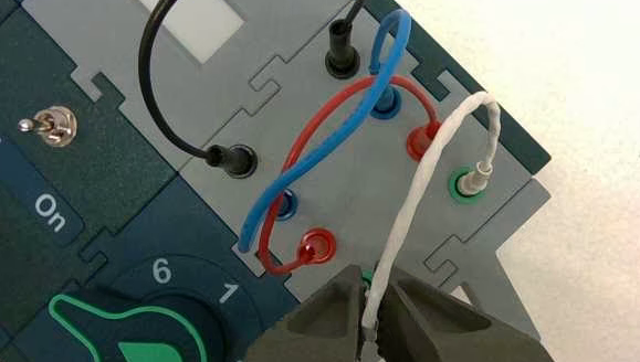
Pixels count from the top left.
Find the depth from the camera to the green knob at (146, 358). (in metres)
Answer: That's 0.170m.
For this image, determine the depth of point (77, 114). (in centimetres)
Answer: Roughly 20.0cm.
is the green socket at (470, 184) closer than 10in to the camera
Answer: Yes.
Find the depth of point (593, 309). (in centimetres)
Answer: About 25.3cm from the camera.
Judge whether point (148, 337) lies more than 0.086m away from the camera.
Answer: Yes.
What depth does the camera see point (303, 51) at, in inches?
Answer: 7.5in, roughly.
